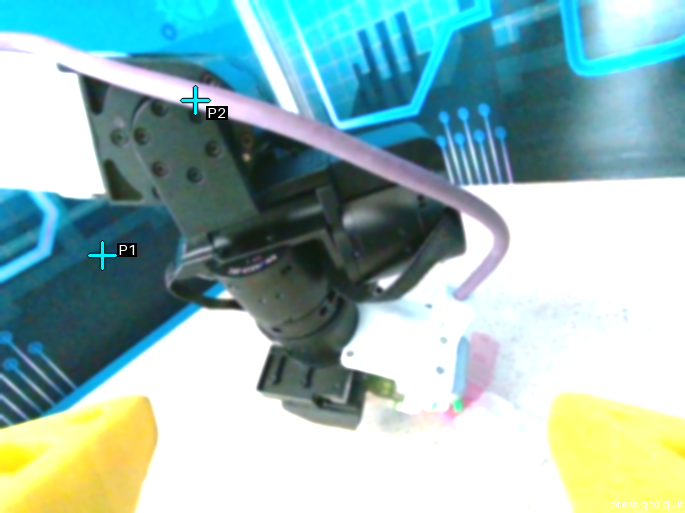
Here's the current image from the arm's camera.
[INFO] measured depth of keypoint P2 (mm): 132
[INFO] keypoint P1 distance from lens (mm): 698
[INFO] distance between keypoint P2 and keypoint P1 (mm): 671
